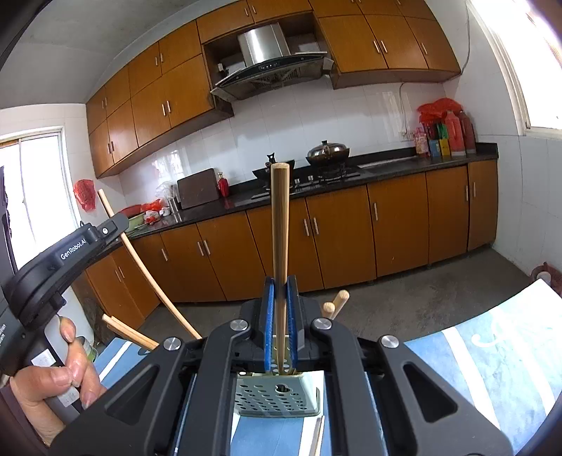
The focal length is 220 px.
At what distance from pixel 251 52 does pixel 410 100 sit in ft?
4.44

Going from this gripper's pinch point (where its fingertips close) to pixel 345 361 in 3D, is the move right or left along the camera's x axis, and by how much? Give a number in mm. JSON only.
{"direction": "right", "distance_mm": 19}

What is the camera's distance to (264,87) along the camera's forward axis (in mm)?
1465

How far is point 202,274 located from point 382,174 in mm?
1414

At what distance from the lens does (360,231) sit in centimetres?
127.1

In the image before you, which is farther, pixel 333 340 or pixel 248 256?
pixel 248 256

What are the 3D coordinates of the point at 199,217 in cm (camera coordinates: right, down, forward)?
(-54.7, -7.0, 139.0)

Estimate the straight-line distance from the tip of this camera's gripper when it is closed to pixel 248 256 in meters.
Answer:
1.32

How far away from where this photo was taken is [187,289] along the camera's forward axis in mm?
1635

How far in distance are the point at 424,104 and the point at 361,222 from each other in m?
1.31

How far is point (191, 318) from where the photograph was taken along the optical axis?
5.073 feet

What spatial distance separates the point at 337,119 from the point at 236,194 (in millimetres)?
1040

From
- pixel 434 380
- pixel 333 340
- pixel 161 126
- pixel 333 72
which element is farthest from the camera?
pixel 161 126

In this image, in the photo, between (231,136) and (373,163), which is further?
(231,136)

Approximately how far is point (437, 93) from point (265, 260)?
210.0 cm

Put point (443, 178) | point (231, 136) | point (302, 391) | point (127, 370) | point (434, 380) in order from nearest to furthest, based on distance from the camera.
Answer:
point (434, 380) < point (302, 391) < point (127, 370) < point (443, 178) < point (231, 136)

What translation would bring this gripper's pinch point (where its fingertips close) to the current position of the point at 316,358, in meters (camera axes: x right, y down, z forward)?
(0.011, 0.009, -0.063)

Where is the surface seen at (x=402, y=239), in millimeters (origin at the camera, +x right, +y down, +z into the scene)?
(785, 71, 1245)

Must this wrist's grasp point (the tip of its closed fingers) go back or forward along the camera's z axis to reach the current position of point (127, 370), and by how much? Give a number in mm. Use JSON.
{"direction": "forward", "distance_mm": 210}

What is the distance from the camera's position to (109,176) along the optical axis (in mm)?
1868

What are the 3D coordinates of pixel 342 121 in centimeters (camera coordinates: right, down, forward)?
(49.5, -86.5, 155.8)

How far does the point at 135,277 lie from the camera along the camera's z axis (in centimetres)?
153.9

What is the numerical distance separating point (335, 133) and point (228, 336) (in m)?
1.79

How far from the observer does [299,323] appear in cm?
8.1

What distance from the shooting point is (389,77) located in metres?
1.23

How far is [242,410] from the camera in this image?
0.793ft

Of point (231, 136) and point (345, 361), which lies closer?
point (345, 361)
